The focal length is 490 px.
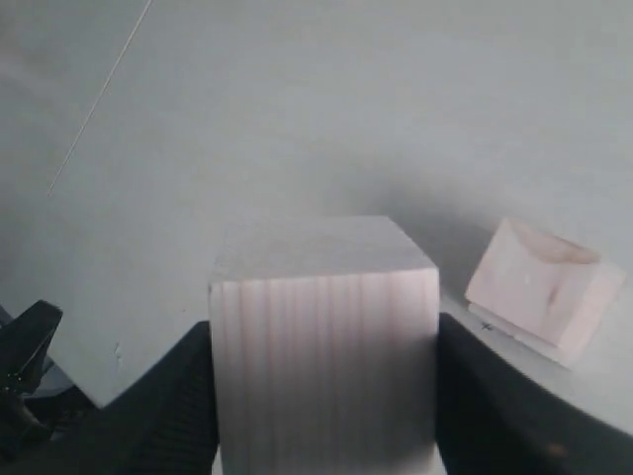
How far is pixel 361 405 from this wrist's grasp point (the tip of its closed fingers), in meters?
0.018

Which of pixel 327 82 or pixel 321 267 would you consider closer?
pixel 321 267

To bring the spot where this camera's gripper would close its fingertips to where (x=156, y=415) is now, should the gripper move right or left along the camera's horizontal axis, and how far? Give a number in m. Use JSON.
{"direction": "left", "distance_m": 0.026}

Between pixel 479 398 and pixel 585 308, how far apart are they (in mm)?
301

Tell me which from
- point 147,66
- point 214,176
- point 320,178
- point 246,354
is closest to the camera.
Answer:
point 246,354

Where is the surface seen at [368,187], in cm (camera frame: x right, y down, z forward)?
(5.8, -3.3, 53.2)

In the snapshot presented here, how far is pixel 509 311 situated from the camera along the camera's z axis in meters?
0.303

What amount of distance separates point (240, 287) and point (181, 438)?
0.035 m

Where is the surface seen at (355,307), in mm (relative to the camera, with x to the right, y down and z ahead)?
(9, 19, 103)

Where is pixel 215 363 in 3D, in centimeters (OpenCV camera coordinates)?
(-2.0, 2.9, 9.9)

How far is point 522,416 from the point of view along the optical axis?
7.3 centimetres

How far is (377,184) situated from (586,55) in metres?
0.230

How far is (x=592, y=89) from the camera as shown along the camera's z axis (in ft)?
1.487

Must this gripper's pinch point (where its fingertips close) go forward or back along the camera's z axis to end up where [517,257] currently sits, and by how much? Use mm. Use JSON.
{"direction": "forward", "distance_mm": 190}

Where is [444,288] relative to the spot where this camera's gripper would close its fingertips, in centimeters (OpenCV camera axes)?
(12.1, 3.3, 34.4)

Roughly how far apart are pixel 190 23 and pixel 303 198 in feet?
1.202

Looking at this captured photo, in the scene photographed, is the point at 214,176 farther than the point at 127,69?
No

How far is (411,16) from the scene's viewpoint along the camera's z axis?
0.568 metres

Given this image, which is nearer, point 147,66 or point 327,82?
point 327,82

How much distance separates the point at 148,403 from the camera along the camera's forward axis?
82mm

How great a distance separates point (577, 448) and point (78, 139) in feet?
2.783

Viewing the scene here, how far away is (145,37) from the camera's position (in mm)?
779

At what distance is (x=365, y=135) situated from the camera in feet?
1.810

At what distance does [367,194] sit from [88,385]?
0.441m

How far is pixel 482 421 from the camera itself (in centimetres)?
7.2

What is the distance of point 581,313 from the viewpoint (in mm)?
321

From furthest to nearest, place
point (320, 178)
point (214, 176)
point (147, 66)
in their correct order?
point (147, 66), point (214, 176), point (320, 178)
